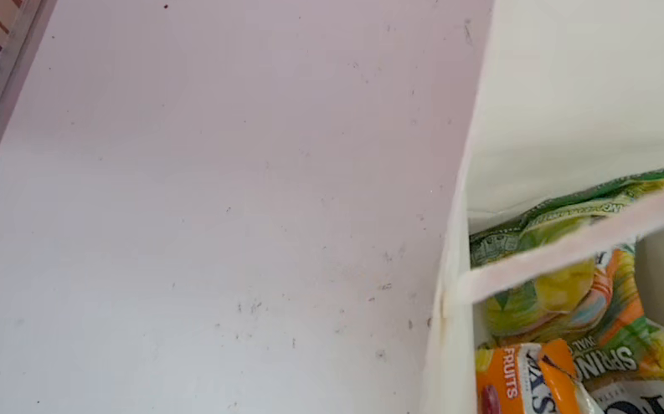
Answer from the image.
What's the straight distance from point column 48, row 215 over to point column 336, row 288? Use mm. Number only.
192
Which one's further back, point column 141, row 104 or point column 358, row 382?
point column 141, row 104
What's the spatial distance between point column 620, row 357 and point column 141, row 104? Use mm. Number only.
335
